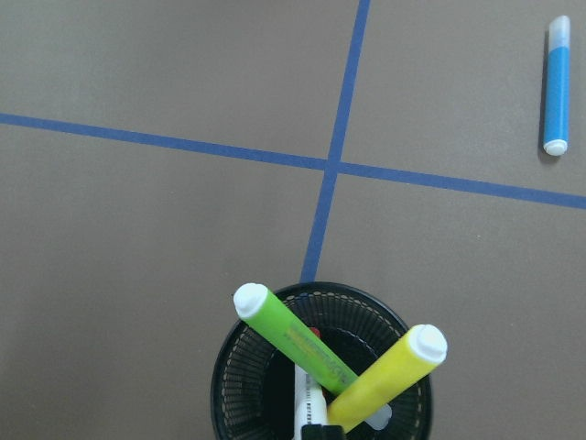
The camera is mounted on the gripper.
**Distance from camera: which is greater, point (273, 215) or point (505, 407)?**
Point (273, 215).

**Give me the range from the camera to point (301, 349).**
17.6 centimeters.

**Give the depth of point (305, 94) relative to the camera.**
35.7 centimeters.

**Which is nearer to the camera, would you say: point (211, 122) or point (350, 384)?**
Point (350, 384).

**What's the distance to point (345, 412) from the camera position?**
17.8 centimeters.

**So how far is point (211, 122) from point (505, 407)?**
29.4 centimeters.

